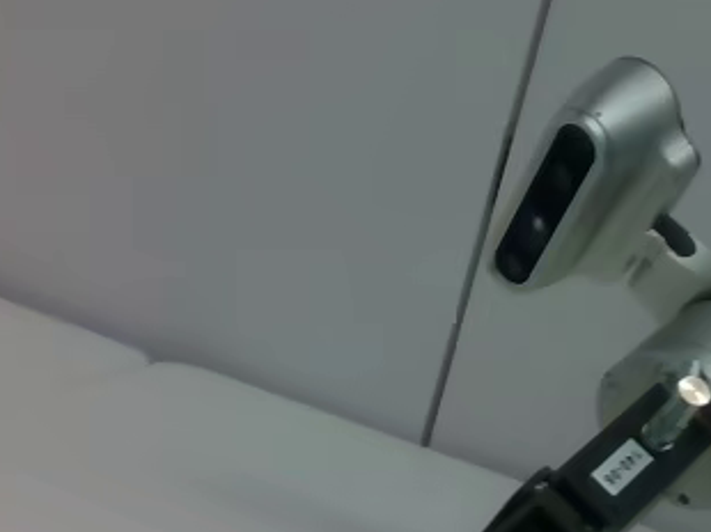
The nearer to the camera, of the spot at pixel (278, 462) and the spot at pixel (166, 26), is the spot at pixel (278, 462).
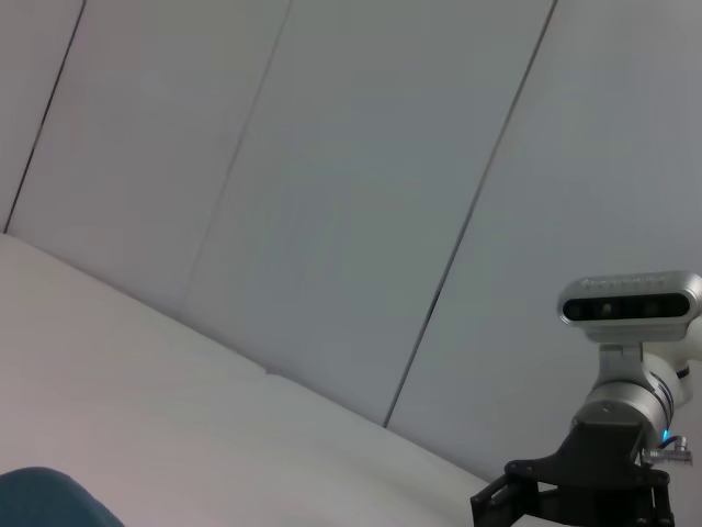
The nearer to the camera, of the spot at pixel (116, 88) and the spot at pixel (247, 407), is the spot at pixel (247, 407).
